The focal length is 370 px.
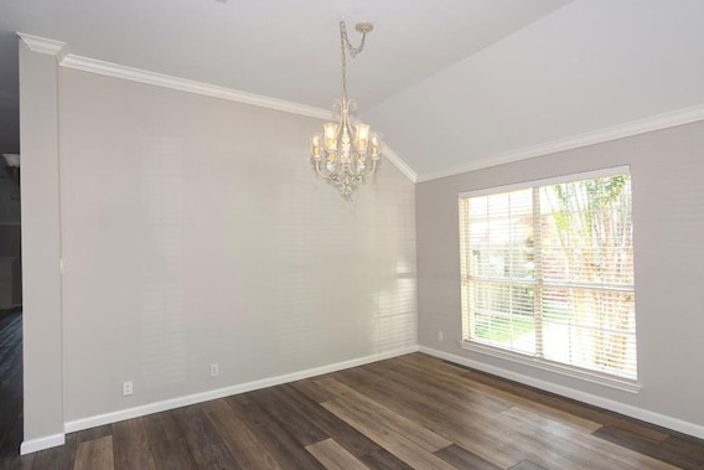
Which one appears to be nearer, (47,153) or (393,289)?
(47,153)

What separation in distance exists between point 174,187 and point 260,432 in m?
2.36

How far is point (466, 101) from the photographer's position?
3729mm

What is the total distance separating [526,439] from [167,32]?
13.6 ft

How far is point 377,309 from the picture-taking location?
4.91 metres

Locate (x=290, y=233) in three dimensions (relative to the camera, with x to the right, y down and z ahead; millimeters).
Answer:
(-697, -13, 4229)

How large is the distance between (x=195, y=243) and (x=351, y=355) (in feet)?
7.61

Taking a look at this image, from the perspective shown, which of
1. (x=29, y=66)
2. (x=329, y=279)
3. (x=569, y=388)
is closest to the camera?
(x=29, y=66)

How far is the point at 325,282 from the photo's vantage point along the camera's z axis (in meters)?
4.47

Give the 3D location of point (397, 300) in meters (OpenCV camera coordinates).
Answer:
(0.63, 0.91, 5.11)

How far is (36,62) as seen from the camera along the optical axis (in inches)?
117

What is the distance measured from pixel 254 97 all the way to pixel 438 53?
199 cm

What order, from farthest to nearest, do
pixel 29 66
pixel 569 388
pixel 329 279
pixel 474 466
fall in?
pixel 329 279 → pixel 569 388 → pixel 29 66 → pixel 474 466

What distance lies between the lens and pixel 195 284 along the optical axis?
366cm

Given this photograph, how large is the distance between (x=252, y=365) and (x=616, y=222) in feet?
12.5

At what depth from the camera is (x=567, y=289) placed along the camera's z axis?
364cm

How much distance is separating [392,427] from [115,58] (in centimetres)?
392

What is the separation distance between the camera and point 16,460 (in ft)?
8.89

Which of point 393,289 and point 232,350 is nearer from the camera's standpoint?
point 232,350

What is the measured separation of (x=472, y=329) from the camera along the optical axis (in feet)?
15.2

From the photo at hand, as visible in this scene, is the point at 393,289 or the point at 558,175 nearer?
the point at 558,175

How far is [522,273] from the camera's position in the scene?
408 cm

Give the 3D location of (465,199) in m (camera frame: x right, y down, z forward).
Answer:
(1.45, -0.46, 4.68)
